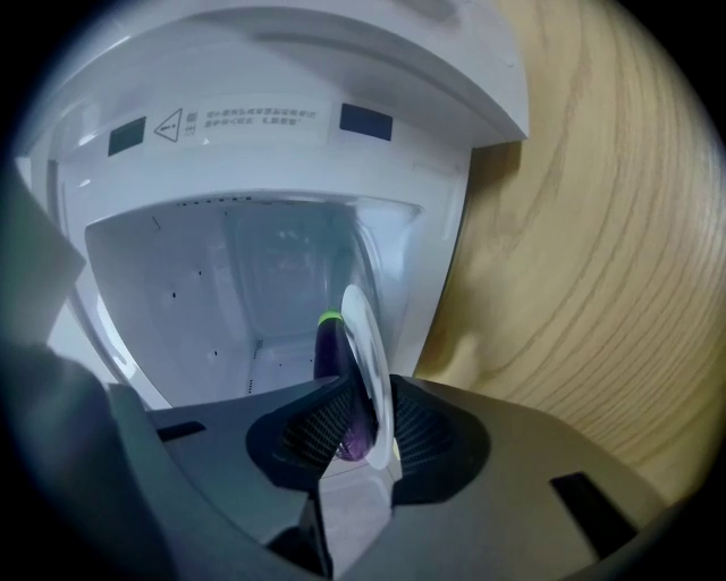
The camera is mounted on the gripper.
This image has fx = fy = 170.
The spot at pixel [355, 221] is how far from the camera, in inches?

approx. 6.9 inches

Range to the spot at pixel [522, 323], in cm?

approx. 8.1 centimeters

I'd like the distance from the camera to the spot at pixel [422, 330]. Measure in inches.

approx. 5.2 inches

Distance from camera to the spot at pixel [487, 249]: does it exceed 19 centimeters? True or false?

false

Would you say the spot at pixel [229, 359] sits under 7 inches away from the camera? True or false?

false

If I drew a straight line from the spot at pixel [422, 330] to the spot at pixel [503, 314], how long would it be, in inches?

approx. 2.4 inches

